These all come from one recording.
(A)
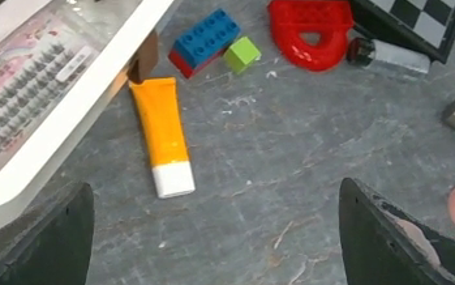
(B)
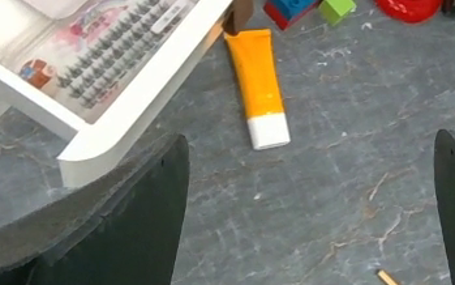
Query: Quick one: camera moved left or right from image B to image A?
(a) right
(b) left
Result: (a)
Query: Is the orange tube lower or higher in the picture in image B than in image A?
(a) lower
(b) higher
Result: (b)
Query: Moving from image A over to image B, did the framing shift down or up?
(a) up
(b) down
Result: (b)
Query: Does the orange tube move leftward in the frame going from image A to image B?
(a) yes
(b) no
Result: (b)
